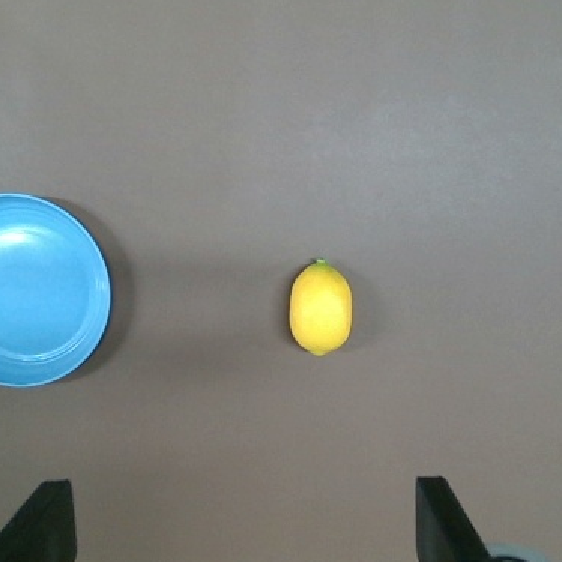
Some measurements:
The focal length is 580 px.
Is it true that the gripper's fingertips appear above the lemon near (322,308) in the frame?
no
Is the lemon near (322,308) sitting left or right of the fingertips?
right
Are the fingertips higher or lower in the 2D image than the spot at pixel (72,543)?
higher
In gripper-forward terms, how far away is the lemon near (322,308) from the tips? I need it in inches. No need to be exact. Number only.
15
